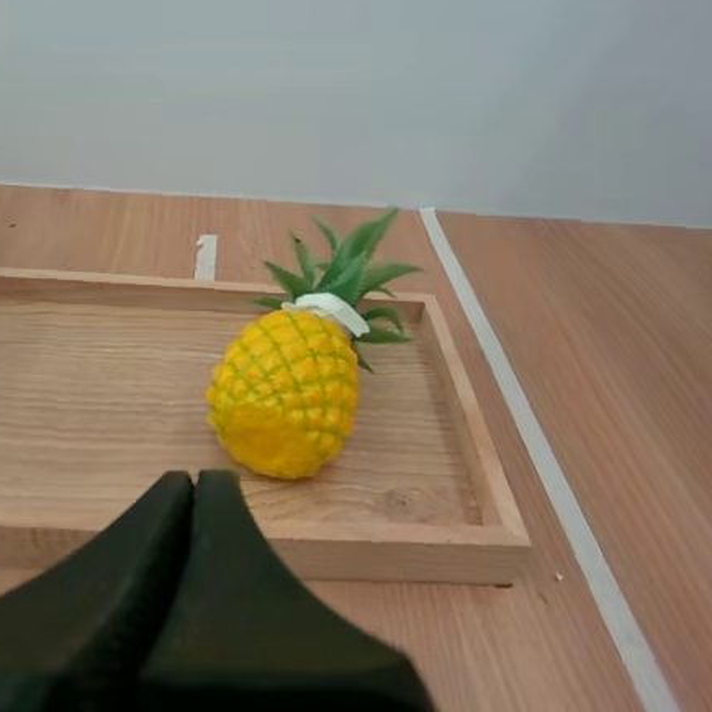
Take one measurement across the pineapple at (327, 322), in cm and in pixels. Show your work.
Real size ≈ 12.1 cm
Opposite edges: (257, 470), (376, 220)
Apparent size = √((376 - 257)² + (470 - 220)²) = 277 px
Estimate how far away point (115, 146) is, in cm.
45.2
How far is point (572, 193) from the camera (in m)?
0.48
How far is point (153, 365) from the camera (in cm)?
30.8
